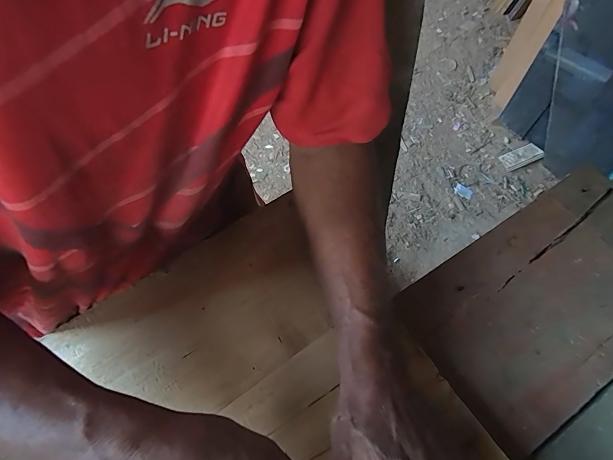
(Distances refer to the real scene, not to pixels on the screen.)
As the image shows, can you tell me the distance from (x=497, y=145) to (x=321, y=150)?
4.793 feet

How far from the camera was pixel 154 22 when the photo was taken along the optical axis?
0.170 m

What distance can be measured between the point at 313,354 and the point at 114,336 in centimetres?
18.9

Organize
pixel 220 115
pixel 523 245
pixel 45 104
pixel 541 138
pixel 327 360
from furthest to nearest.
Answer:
pixel 541 138 > pixel 523 245 > pixel 327 360 > pixel 220 115 > pixel 45 104

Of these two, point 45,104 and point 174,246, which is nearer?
point 45,104

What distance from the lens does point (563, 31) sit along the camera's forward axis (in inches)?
49.72

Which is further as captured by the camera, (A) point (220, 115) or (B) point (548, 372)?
(B) point (548, 372)

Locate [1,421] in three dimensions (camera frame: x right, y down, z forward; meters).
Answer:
(-0.165, 0.105, 0.210)

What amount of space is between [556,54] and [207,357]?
1.645 meters

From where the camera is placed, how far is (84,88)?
16.7cm

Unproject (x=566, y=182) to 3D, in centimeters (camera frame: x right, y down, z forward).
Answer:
(33.0, -6.0, 42.7)

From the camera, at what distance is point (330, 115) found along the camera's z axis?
28.8cm

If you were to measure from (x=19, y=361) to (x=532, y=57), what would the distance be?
1.785m

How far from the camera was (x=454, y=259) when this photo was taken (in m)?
0.385

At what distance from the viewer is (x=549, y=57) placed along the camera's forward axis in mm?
1305

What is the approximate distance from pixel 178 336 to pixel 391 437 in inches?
8.38

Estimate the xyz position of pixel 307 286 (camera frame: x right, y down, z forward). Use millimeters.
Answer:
(2, 56, 353)

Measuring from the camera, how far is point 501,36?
177.0 cm

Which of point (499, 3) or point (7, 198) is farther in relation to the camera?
point (499, 3)

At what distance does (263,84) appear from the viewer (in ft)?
0.808

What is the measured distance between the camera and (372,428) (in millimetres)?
245

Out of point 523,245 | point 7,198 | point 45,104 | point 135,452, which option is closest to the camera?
point 45,104

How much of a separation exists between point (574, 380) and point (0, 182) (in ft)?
1.481
